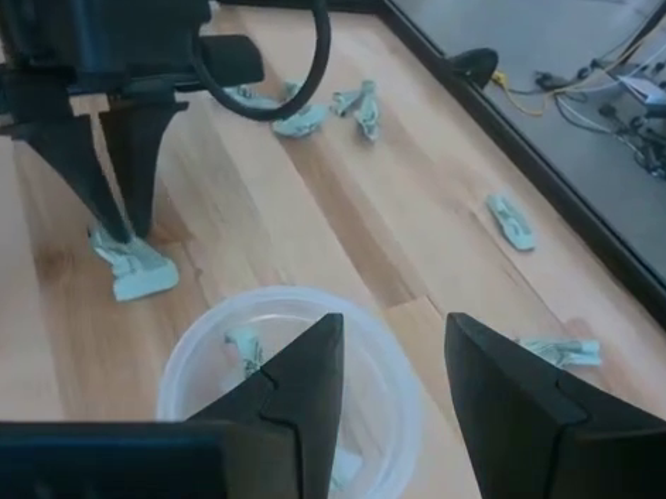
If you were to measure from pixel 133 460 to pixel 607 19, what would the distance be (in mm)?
4528

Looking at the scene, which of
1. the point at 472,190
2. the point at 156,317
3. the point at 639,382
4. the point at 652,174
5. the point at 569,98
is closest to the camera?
the point at 156,317

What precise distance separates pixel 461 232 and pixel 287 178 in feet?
0.463

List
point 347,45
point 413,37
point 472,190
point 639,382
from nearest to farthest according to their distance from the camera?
1. point 639,382
2. point 472,190
3. point 347,45
4. point 413,37

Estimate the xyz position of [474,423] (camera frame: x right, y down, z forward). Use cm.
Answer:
(2.7, 3.3, 8.6)

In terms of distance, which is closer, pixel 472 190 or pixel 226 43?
pixel 226 43

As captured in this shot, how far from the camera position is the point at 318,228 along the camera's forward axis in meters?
0.319

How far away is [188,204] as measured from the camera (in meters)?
0.301

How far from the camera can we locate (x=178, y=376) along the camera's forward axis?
17.9 cm

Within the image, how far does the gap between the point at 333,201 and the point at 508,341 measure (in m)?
0.259

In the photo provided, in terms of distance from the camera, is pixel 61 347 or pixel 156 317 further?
pixel 156 317

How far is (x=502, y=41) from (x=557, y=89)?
1.642ft

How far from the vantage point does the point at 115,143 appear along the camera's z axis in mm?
252

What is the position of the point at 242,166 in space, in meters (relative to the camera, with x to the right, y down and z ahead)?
(-0.065, -0.061, 0.336)

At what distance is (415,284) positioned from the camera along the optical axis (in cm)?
31.1

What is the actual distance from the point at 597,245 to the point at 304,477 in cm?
40.2

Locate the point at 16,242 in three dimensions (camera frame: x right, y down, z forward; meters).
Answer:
(-0.170, -0.004, 0.252)

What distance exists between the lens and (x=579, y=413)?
5.9cm

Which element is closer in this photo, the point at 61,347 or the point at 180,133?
the point at 61,347

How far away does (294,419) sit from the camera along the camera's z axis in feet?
0.194

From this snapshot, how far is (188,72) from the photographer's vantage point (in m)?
0.256

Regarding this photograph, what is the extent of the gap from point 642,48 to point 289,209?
373.5cm

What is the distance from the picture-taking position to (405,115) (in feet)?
1.448
